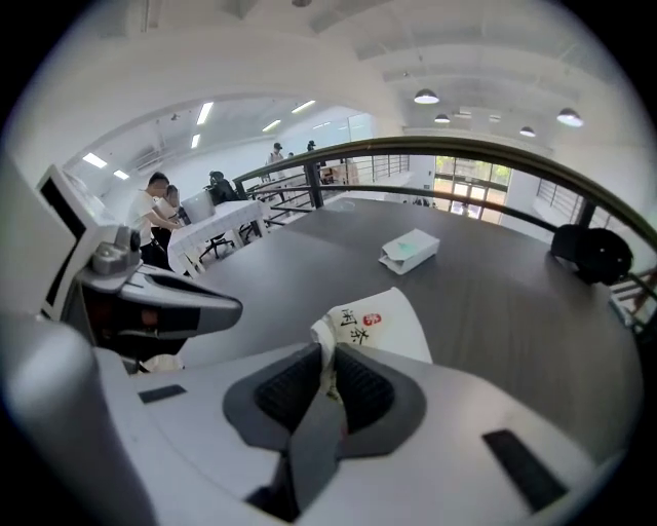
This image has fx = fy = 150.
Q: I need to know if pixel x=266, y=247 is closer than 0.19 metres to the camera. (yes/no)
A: No.
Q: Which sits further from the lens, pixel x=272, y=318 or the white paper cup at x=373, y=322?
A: Pixel x=272, y=318.
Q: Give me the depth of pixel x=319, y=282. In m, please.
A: 0.300 metres.
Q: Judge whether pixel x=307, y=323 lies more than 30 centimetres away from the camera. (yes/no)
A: No.
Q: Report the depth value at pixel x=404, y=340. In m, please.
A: 0.095 metres.
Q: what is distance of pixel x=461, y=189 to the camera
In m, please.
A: 4.668 metres.
